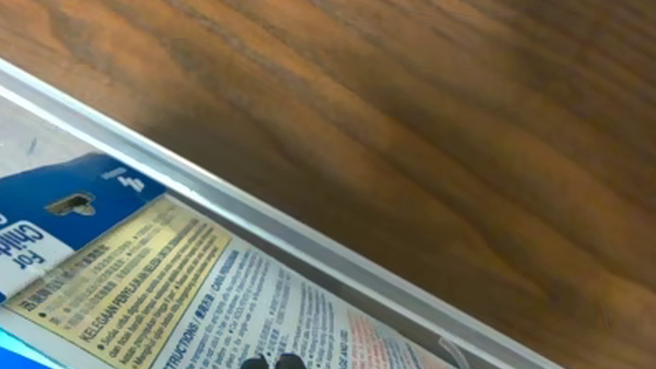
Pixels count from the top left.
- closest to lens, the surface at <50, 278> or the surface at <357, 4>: The surface at <50, 278>
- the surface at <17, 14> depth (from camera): 7.3 in
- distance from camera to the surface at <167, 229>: 6.2 in
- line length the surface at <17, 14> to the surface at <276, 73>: 3.8 in
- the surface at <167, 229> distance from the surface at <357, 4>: 4.2 in
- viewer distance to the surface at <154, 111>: 7.6 in
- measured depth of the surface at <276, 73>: 7.8 in
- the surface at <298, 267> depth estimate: 7.8 in
